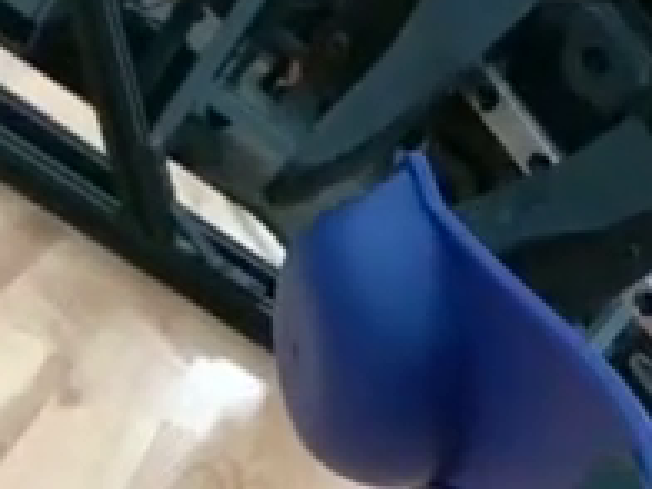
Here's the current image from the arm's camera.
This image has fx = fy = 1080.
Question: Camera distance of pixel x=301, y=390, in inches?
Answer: Along the camera's viewing axis, pixel x=301, y=390 is 6.2 inches out.

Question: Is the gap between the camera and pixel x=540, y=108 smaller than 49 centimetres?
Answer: yes

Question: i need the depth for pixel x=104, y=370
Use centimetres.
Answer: Pixel x=104, y=370 lies at roughly 52.3 centimetres from the camera.

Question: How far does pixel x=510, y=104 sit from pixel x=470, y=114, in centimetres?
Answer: Pixel x=510, y=104 lies at a distance from pixel x=470, y=114 of about 0.9 centimetres.

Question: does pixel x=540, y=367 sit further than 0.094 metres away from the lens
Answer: yes

